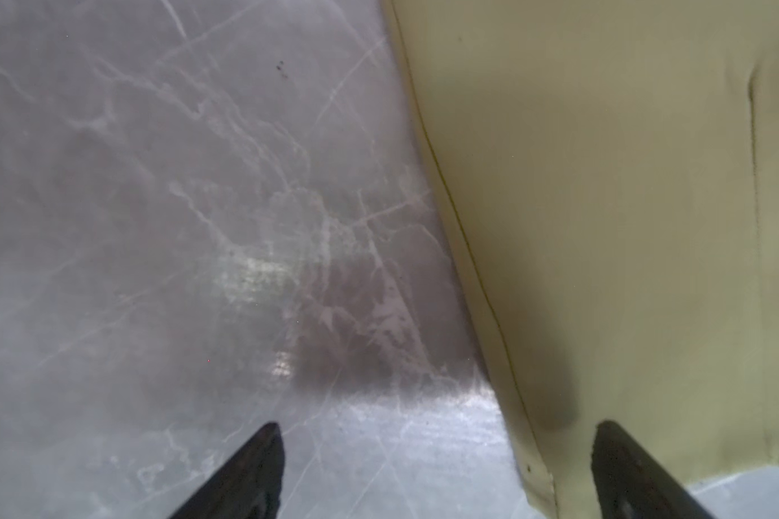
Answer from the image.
gripper approach distance the cloth at (701, 80) ... 5.1 cm
up/down move to align with the cloth at (701, 80) (tool frame) ... up: 7.5 cm
gripper lateral delta to the cloth at (701, 80) ... right: 7.3 cm
